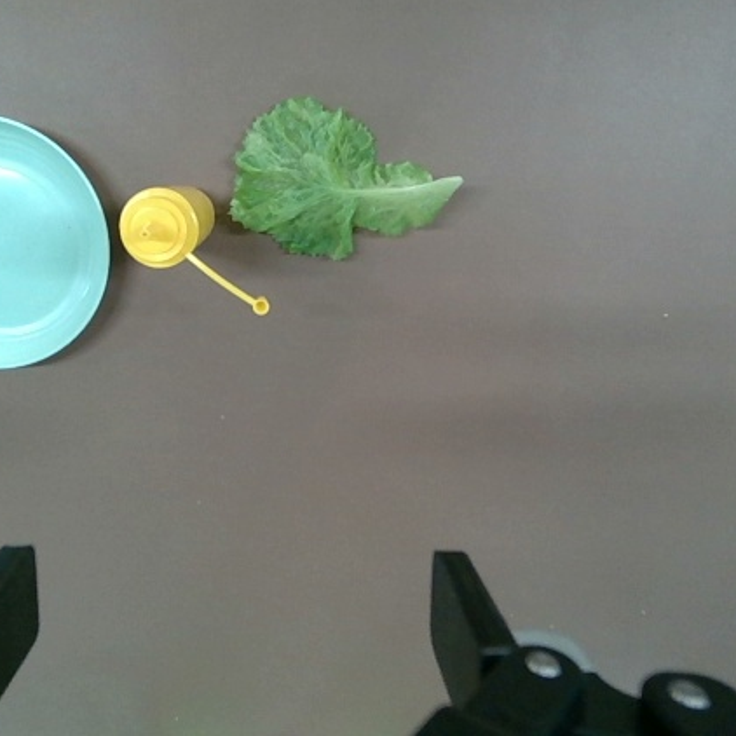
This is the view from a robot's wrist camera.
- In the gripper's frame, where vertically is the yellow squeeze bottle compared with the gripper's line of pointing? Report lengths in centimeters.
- up 9 centimetres
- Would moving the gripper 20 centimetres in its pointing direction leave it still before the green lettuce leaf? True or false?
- true
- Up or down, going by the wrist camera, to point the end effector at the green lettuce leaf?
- up
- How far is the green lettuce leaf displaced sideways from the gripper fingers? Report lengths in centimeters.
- right 4 centimetres
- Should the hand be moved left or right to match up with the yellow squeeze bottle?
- left
